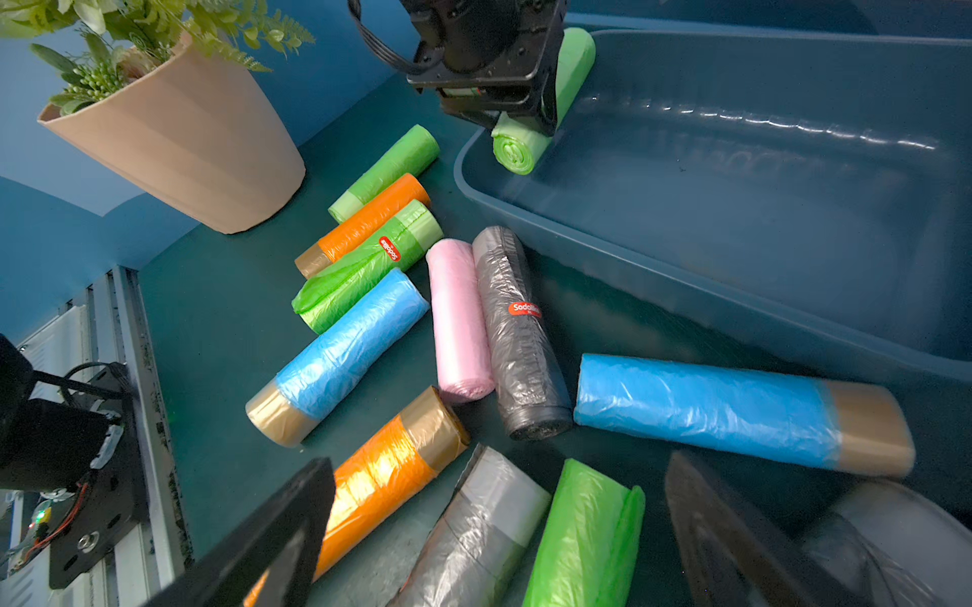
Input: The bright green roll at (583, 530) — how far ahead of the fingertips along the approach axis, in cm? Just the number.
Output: 4.2
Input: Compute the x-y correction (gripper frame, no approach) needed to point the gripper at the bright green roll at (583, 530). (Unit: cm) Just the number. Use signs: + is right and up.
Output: 4.5, -9.0
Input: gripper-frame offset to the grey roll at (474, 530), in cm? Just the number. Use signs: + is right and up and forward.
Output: -1.1, -10.0, 4.7
